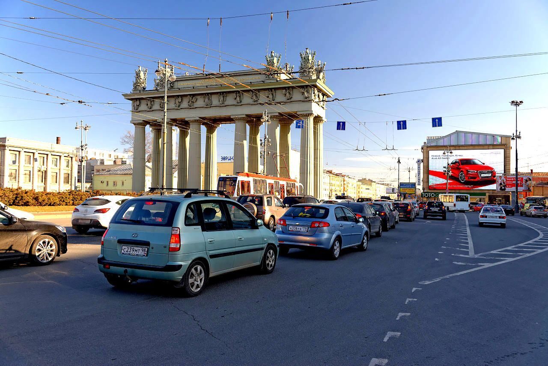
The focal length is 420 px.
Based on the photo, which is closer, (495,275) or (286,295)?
(286,295)

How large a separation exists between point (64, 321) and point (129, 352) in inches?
59.4

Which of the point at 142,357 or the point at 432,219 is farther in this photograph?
the point at 432,219

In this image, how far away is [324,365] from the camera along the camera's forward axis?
4.13 m

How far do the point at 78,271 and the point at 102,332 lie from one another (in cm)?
434

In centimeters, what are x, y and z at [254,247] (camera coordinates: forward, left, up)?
(827, 37, -127)

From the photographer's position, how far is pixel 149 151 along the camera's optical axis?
243 feet

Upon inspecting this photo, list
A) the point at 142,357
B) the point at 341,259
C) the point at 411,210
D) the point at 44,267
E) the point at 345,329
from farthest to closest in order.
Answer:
the point at 411,210, the point at 341,259, the point at 44,267, the point at 345,329, the point at 142,357

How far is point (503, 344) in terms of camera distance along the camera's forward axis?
4.87 meters

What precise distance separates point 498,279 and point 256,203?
41.5ft

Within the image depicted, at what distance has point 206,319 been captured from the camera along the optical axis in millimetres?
5590

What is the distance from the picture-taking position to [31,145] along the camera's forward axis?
79.2 metres

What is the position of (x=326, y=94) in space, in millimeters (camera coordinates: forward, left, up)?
(47375, -5961, 9919)

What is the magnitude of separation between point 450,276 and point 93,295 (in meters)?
7.27

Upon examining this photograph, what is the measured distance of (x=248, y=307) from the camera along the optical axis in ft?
20.4

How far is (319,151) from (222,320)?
41.3 metres

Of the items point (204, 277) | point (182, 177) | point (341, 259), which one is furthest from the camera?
point (182, 177)

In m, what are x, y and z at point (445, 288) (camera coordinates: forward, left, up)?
(8.00, -3.26, -2.00)

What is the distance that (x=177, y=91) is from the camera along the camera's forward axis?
51.3 metres

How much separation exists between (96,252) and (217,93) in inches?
1580

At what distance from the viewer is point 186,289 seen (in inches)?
261

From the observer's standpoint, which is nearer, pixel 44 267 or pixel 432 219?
pixel 44 267

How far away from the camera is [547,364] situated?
14.2ft
